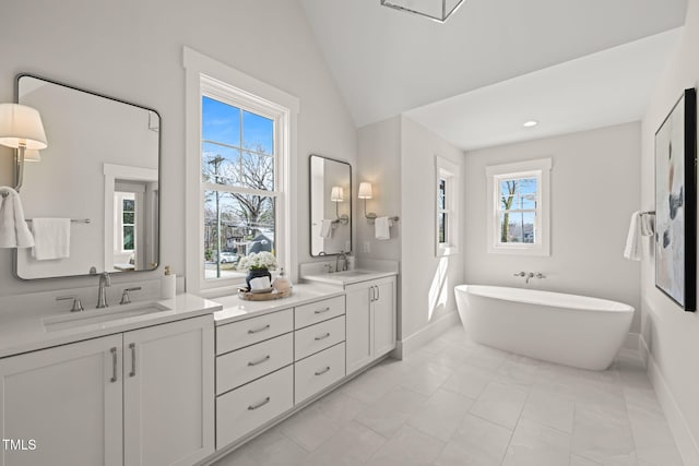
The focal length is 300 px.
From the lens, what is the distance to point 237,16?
243 cm

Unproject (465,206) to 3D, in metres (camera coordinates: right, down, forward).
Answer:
(1.74, -0.39, 4.55)

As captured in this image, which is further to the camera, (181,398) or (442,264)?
(442,264)

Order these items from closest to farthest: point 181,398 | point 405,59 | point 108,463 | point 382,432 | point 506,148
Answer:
1. point 108,463
2. point 181,398
3. point 382,432
4. point 405,59
5. point 506,148

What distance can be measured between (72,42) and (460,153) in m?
4.18

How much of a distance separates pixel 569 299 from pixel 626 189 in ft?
4.47

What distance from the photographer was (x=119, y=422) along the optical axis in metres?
1.36

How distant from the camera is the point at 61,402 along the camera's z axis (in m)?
1.23

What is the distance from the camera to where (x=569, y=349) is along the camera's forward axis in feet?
9.56

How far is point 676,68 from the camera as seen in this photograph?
1984 millimetres

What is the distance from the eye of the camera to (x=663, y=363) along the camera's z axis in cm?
233

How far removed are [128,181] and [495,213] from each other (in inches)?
166

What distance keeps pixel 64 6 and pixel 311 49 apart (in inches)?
76.6

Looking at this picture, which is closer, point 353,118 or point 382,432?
point 382,432

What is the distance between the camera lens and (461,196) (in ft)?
14.7

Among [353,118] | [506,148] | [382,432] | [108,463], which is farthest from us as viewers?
[506,148]

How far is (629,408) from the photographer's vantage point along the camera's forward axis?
226 cm

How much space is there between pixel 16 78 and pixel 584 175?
4.88m

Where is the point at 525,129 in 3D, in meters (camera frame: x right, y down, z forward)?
(2.06, -1.21, 3.55)

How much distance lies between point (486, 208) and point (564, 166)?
1.03 metres

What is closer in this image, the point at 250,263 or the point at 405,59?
the point at 250,263

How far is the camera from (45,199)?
1562 mm

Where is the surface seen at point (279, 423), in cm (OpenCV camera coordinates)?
(-48, 131, 209)
